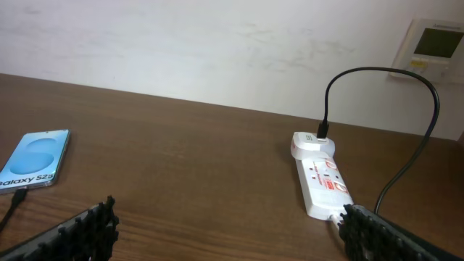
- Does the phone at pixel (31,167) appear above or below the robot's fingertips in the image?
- The phone at pixel (31,167) appears above the robot's fingertips in the image.
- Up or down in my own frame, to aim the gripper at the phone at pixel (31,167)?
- Move the gripper down.
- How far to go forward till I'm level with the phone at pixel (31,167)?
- Still 212 mm.
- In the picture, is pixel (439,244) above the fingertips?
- No.
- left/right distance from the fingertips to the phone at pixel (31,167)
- Probably 290 mm to the left.
